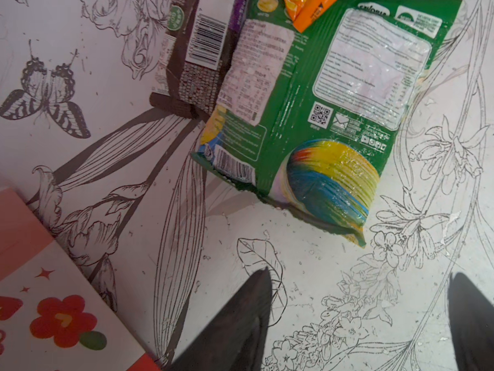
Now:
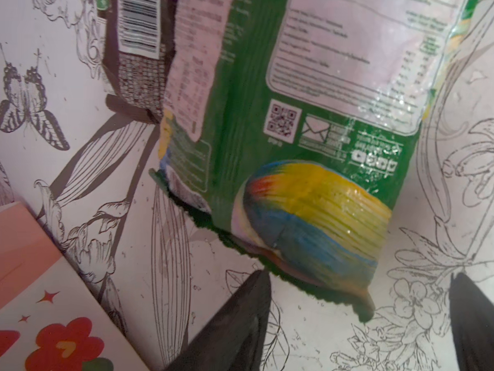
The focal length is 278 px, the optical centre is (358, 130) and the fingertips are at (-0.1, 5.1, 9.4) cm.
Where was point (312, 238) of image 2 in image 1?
[332, 189]
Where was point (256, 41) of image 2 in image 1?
[306, 66]
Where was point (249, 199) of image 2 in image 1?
[291, 164]
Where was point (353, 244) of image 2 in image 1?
[358, 194]
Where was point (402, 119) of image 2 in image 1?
[390, 120]
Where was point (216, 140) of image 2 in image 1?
[269, 126]
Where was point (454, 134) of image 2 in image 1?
[417, 134]
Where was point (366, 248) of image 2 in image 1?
[365, 198]
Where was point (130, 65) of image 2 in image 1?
[192, 72]
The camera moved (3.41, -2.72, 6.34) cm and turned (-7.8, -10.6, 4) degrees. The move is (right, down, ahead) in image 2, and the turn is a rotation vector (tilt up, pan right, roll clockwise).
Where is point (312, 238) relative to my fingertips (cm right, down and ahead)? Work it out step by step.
Match in image 1: (332, 189)
Lens distortion: small
Corrected for the turn = (332, 189) rotated by (7.8, 10.6, -4) degrees = (386, 150)
Shift in y = 150 − 238 = -88 px
Pixels from centre = 150 − 130 = 20 px
Depth = (focal length × move down − pixels from centre × move ahead) / shift = (278 × (-2.72) − 20 × 6.34) / (-88) = (-756.16 − 126.8) / (-88) = -882.96 / (-88) = 10.0 cm
Right of the camera ≈ -1.6 cm
Down from the camera ≈ 3.7 cm
From the fingertips = (right, down, depth) − fingertips = (-1.6, 3.7, 10.0) − (-0.1, 5.1, 9.4) = (-1.5, -1.4, 0.6) cm
Is that point where the fingertips would close? maybe
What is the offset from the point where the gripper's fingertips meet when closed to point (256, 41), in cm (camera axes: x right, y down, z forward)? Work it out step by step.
Match in image 1: (306, 66)
Lens distortion: small
Corrected for the turn = (306, 66) rotated by (7.8, 10.6, -4) degrees = (351, 28)
Shift in x = 351 − 256 = 95 px
Pixels from centre = 351 − 358 = -7 px
Depth = (focal length × move right − pixels from centre × move ahead) / shift = (278 × 3.41 − (-7) × 6.34) / 95 = (947.98 − (-44.38)) / 95 = 992.36 / 95 = 10.4 cm
Right of the camera ≈ -3.8 cm
Down from the camera ≈ -3.1 cm
From the fingertips = (right, down, depth) − fingertips = (-3.8, -3.1, 10.4) − (-0.1, 5.1, 9.4) = (-3.7, -8.2, 1.0) cm
Is that point where the fingertips would close? no
